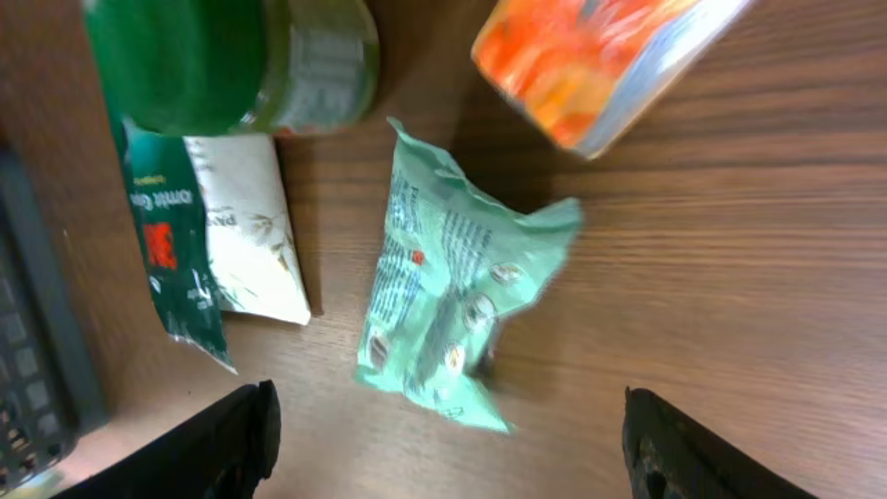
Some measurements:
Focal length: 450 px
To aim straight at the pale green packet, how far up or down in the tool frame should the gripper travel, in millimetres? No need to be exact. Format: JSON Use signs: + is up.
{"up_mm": 9}
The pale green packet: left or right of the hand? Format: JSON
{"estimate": "right"}
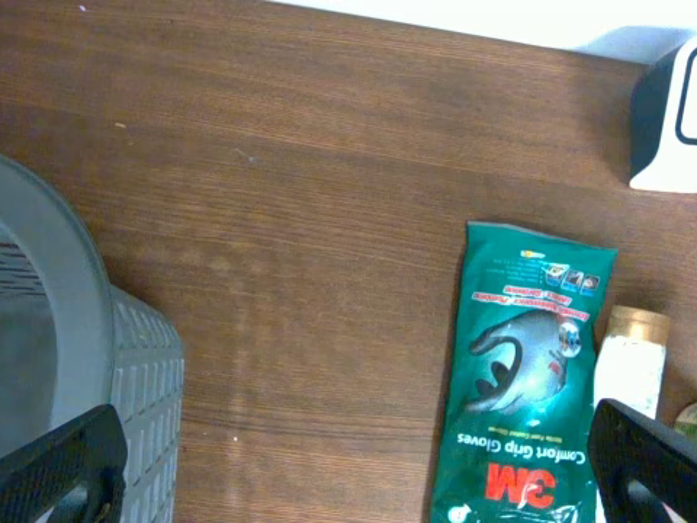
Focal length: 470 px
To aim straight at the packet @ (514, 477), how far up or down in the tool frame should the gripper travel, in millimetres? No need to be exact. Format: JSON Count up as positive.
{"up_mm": -271}
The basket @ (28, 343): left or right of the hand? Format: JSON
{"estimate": "left"}
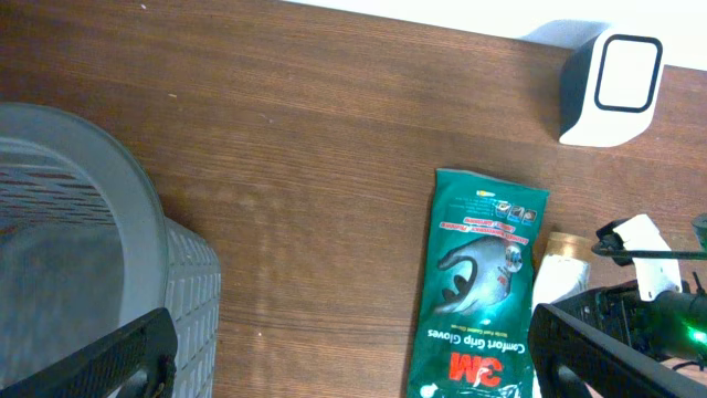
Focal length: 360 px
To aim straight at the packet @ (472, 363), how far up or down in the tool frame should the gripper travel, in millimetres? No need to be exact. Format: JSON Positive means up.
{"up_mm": -271}
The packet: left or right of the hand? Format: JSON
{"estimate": "right"}
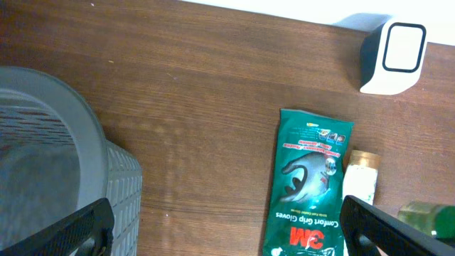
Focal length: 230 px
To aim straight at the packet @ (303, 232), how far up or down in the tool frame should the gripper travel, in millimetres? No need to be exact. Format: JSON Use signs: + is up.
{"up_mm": -269}
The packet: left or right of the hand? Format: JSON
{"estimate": "right"}
